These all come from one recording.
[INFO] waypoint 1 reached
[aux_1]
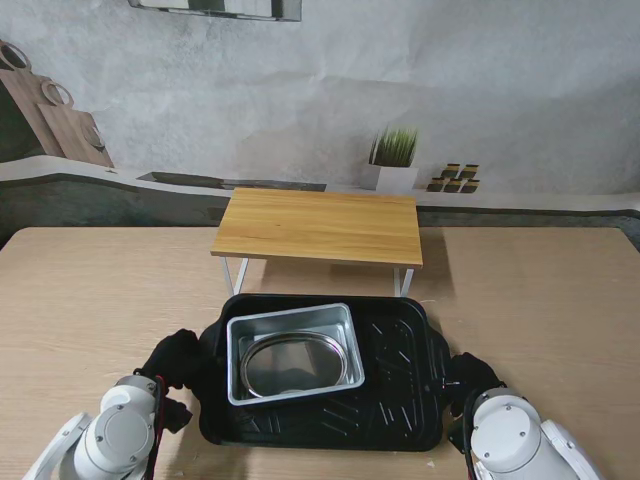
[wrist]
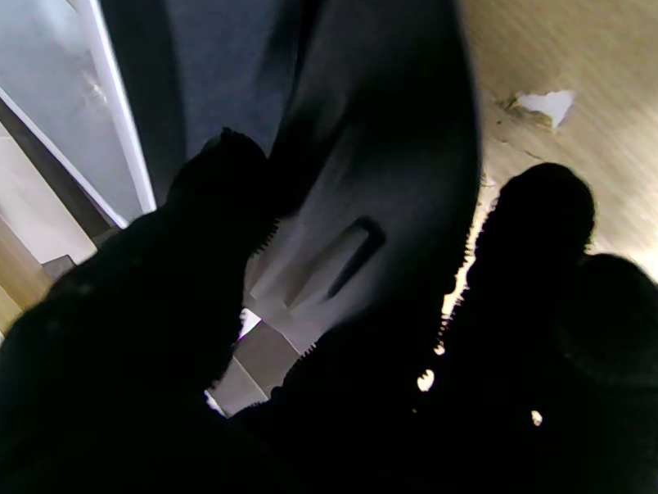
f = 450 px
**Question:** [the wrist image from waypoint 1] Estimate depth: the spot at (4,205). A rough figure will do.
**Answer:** 455 mm

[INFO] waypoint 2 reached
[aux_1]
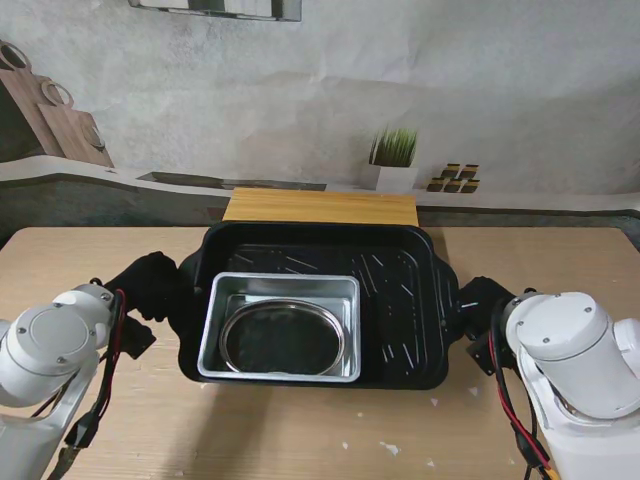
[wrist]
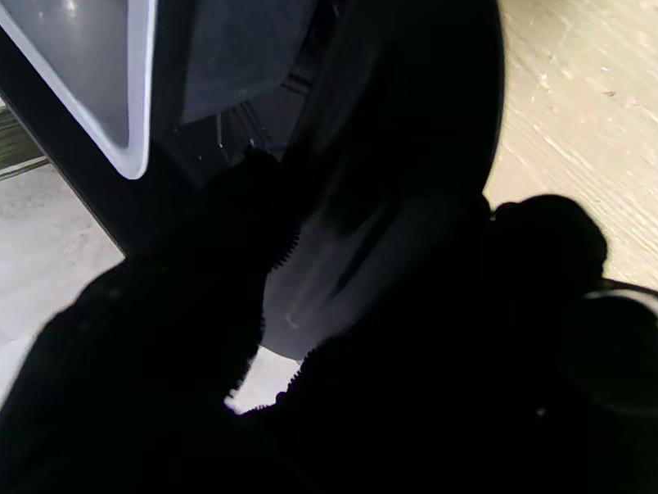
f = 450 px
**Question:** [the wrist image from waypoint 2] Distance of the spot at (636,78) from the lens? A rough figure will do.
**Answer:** 231 mm

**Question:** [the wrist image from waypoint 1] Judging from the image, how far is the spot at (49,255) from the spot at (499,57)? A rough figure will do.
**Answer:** 495 mm

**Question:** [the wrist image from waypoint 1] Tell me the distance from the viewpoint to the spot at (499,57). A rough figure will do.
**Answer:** 114 mm

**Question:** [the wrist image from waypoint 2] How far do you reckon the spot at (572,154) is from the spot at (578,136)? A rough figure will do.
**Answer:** 12 mm

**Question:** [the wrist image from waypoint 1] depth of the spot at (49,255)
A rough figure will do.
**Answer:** 461 mm

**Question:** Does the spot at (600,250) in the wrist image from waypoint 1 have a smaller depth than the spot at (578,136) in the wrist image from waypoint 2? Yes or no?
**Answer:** Yes

